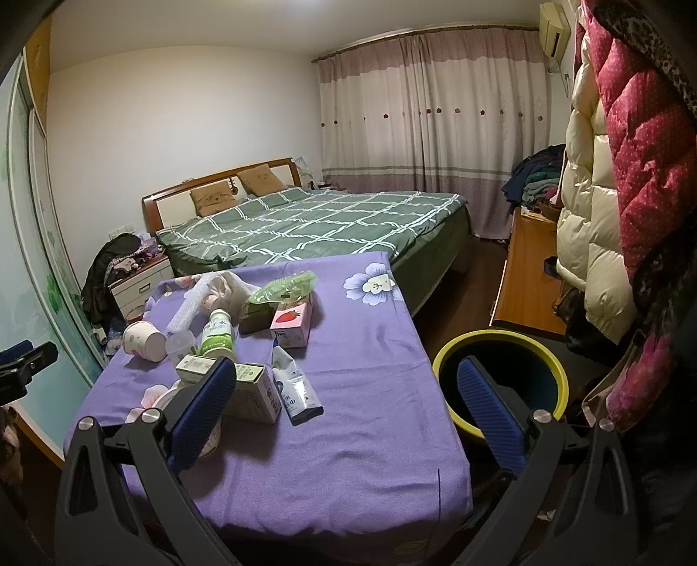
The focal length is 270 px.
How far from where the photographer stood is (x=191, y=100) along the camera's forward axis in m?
1.90

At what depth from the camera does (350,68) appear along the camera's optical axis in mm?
2693

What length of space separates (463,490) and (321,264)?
1.758 ft

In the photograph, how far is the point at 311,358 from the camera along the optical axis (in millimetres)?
373

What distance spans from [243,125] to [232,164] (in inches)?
19.53

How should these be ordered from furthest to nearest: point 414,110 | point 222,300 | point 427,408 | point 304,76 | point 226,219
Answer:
point 304,76, point 414,110, point 226,219, point 222,300, point 427,408

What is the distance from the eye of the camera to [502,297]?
0.75 metres

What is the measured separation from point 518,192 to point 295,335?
89.17 inches

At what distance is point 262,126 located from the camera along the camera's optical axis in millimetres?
2678

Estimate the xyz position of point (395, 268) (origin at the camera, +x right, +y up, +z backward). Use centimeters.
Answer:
(20.1, 6.0, -113.0)

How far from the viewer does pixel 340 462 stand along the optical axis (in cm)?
22.7

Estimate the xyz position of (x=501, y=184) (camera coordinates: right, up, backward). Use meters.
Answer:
(1.621, 1.045, -2.362)

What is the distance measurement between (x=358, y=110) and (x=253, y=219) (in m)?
2.10

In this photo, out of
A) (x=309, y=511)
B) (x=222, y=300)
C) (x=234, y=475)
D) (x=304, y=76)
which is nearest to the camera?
(x=309, y=511)

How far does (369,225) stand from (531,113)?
7.667ft

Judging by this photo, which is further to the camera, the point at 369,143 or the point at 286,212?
the point at 369,143

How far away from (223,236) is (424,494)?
1.94 metres

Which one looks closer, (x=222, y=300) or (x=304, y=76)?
(x=222, y=300)

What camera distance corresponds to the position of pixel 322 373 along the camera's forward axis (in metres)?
0.34

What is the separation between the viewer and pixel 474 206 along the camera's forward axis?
2.63 m

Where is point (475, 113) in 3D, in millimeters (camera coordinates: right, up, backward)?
(1361, 1817, -2216)

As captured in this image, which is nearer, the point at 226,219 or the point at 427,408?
the point at 427,408

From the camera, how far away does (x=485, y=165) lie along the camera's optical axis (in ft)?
7.91
